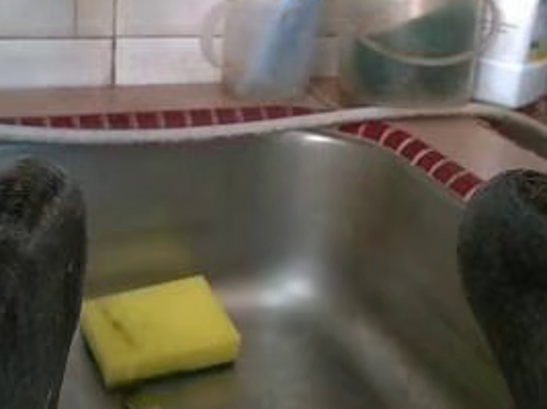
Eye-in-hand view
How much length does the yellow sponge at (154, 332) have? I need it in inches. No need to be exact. 4 inches
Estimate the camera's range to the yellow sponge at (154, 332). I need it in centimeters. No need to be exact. 55 centimeters
